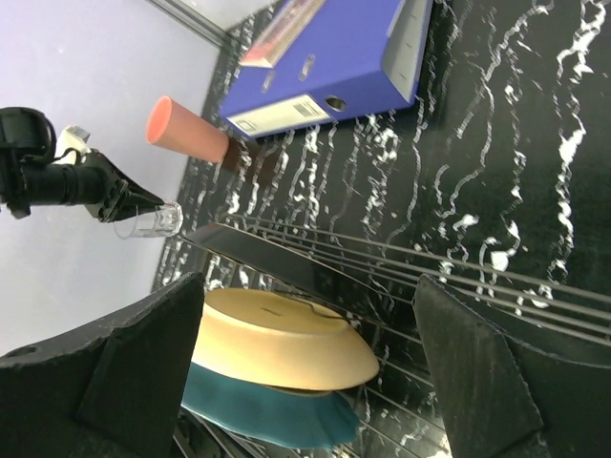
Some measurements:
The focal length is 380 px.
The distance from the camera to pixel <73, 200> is 52 centimetres.
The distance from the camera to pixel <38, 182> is 47 centimetres.
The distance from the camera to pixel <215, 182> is 71 centimetres.
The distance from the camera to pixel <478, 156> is 36 centimetres.
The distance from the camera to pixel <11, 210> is 46 centimetres.
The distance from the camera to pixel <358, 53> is 41 centimetres.
